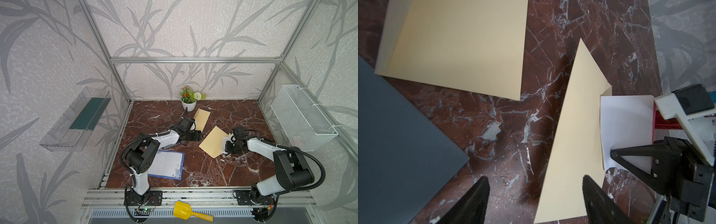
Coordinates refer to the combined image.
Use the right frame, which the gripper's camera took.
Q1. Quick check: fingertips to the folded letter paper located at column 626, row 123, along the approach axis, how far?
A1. 120mm.

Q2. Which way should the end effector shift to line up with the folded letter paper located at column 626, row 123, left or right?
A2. Right.

